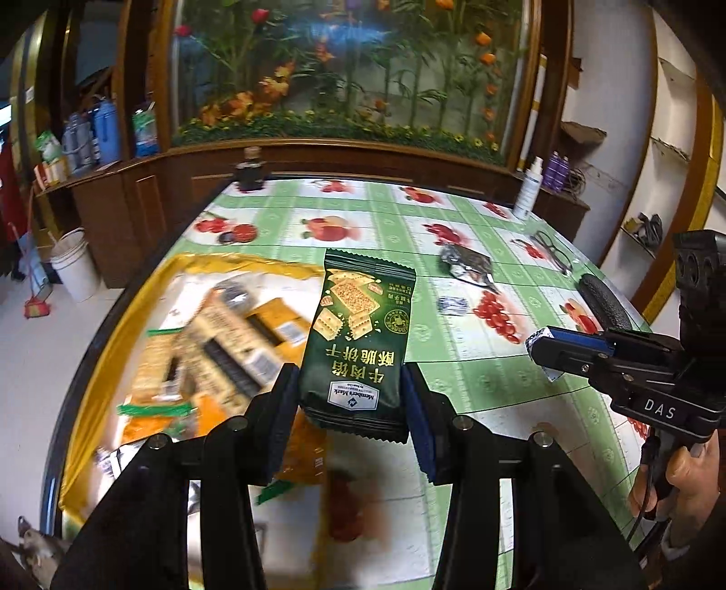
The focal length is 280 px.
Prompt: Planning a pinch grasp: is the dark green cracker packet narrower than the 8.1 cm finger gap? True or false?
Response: true

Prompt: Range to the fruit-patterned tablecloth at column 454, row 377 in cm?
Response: About 24.6 cm.

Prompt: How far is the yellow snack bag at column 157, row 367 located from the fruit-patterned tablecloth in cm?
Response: Straight line: 26.1 cm.

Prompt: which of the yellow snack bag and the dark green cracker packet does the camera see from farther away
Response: The yellow snack bag, I'd say.

